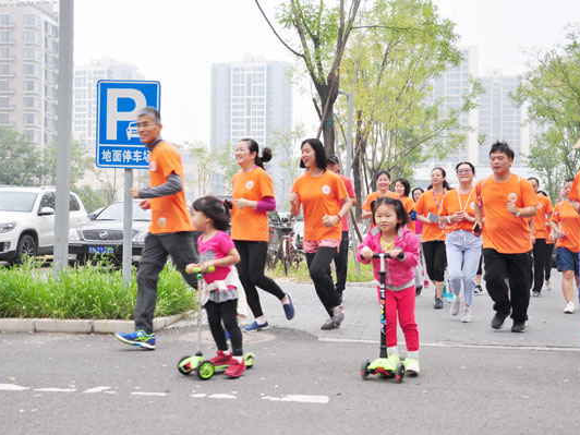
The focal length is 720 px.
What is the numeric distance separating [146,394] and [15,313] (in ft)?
11.6

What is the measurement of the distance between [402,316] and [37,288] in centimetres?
437

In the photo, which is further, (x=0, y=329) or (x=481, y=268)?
(x=481, y=268)

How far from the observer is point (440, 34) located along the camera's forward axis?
65.5 feet

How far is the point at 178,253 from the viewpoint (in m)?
6.54

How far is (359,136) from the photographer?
2472cm

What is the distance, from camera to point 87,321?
294 inches

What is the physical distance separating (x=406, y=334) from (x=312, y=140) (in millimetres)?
2830

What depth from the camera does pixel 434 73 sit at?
91.2ft

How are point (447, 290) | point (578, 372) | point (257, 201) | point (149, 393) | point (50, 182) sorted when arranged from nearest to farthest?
point (149, 393) → point (578, 372) → point (257, 201) → point (447, 290) → point (50, 182)

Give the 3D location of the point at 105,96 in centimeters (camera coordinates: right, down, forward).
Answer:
(-208, -136, 806)

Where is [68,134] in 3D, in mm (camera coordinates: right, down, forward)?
(-2704, -1010, 8746)

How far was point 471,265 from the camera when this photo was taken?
8949 mm

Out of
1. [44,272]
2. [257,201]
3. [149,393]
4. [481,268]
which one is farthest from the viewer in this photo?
[481,268]

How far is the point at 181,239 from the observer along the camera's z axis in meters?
6.58

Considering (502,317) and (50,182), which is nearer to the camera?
(502,317)

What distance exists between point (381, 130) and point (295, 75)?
749cm

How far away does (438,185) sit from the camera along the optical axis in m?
10.6

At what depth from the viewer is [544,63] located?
27.9 metres

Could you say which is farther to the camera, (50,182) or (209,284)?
(50,182)

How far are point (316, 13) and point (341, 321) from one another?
7891mm

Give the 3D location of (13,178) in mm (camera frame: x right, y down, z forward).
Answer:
(-25436, -3612, 66024)

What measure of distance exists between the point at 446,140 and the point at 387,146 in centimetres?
455
